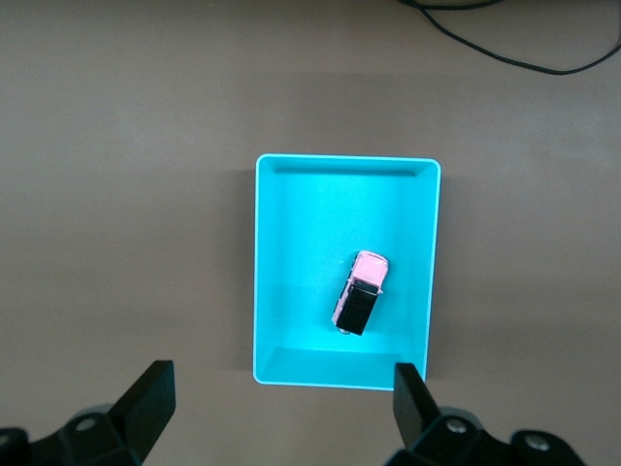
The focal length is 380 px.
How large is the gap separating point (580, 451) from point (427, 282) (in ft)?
1.414

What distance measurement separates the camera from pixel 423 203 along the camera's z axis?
1.743 ft

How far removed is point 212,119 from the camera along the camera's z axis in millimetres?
588

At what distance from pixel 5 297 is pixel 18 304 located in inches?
1.01

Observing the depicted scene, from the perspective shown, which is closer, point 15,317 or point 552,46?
point 552,46

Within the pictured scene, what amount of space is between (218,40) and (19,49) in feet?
1.043

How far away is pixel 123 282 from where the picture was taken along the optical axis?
2.053ft

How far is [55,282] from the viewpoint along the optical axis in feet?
2.070

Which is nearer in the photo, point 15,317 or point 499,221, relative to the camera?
point 499,221

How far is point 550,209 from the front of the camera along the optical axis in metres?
0.580

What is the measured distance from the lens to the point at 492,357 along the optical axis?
0.612 meters

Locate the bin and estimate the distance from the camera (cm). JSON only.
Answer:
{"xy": [260, 273], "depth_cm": 53.1}

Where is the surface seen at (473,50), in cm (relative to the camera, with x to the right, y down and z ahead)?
(24.2, -27.5, 55.8)

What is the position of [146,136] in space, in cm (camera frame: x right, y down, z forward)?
(-26.6, -15.6, 59.5)

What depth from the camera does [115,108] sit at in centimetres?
59.2

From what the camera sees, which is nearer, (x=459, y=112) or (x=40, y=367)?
(x=459, y=112)

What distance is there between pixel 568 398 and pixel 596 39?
561 mm

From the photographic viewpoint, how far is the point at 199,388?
642 mm

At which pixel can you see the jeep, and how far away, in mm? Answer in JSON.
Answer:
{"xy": [361, 294], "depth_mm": 563}
